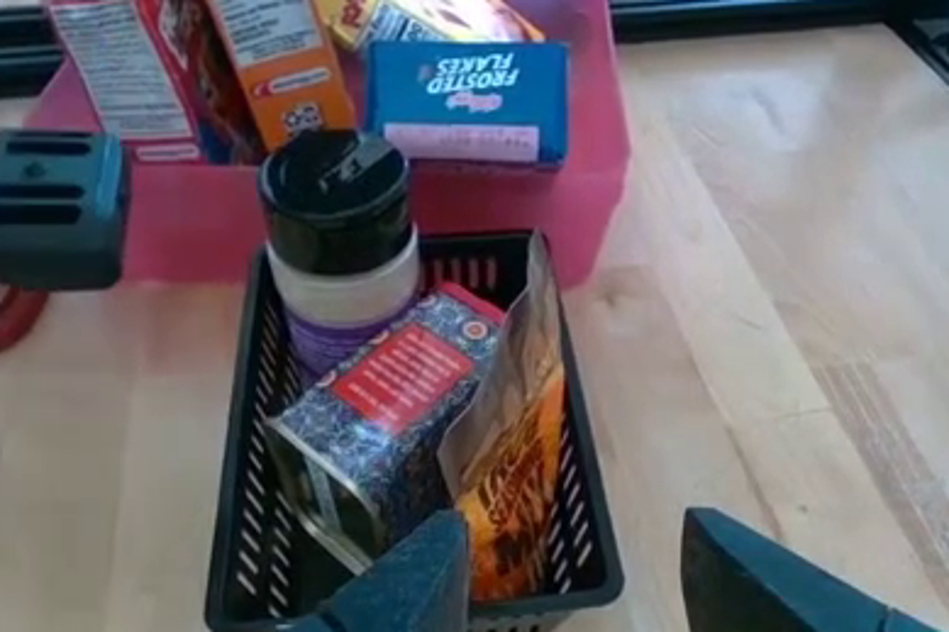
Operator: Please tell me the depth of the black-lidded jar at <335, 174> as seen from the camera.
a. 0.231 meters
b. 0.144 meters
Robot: a. 0.231 meters
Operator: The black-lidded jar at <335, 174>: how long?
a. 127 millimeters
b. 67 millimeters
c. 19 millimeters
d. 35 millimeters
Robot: b. 67 millimeters
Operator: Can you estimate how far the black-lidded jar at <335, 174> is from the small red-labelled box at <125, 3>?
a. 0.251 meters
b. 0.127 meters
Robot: b. 0.127 meters
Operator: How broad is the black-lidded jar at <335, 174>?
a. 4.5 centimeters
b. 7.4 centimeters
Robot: a. 4.5 centimeters
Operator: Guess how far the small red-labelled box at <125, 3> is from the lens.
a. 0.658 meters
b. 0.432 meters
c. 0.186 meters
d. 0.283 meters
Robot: d. 0.283 meters
